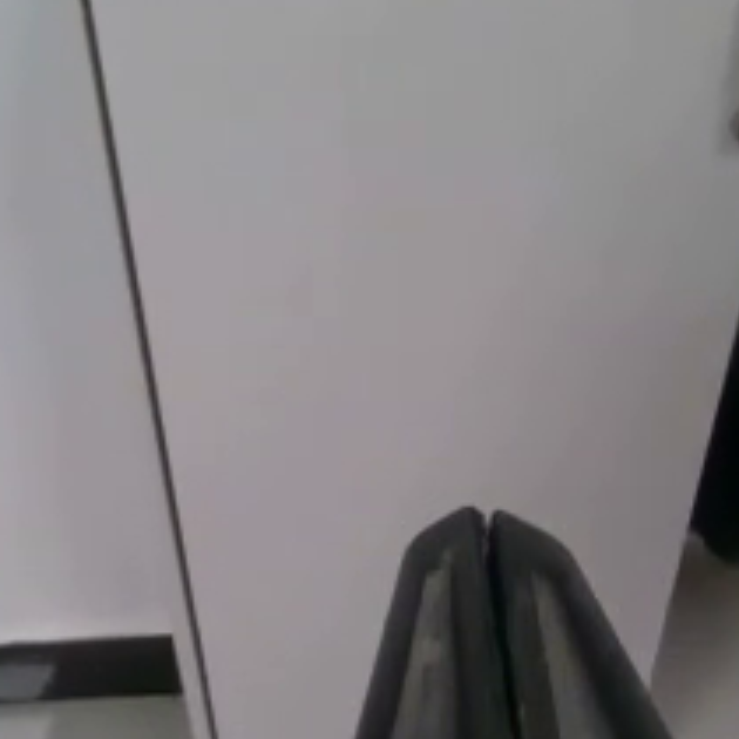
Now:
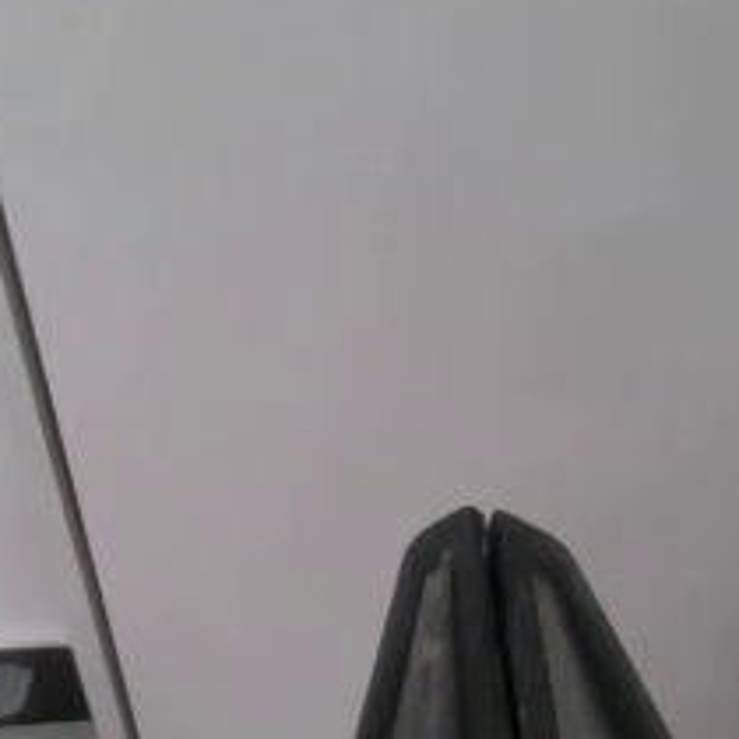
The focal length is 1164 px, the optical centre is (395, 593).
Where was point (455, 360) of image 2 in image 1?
[422, 478]
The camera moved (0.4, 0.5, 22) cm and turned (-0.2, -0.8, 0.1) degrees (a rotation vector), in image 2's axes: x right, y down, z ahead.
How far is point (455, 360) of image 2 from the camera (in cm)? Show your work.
In image 1: (422, 478)
Lens distortion: small
With the camera's turn undone = (422, 478) rotated by (0.2, 0.8, -0.1) degrees = (438, 474)
Shift in y = 474 − 360 = 114 px
Pixels from centre = 474 − 593 = -119 px
Depth = (focal length × move down − pixels from centre × move ahead) / shift = (1164 × 0.5 − (-119) × 22) / 114 = (582 − (-2618)) / 114 = 3200 / 114 = 28.1 cm
